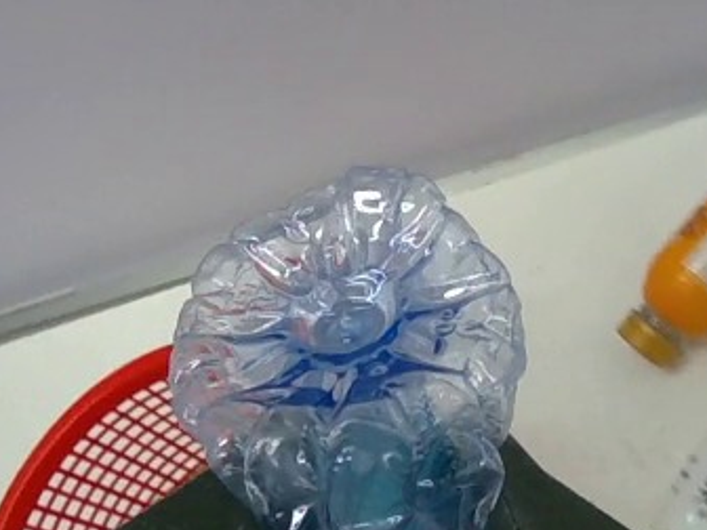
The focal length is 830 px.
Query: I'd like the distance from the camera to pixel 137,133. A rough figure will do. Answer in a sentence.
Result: I'd estimate 66 cm.
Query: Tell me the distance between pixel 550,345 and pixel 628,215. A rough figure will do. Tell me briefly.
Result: Approximately 11 cm.
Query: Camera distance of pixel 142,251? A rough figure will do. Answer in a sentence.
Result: I'd estimate 81 cm.
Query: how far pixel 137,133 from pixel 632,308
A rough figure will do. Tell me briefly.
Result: 40 cm
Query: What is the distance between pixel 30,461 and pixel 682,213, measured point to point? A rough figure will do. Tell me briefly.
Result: Around 46 cm, point to point.
